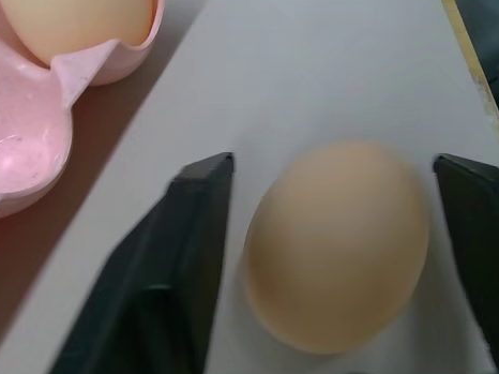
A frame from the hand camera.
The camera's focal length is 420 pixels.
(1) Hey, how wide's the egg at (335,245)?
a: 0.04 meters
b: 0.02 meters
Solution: a
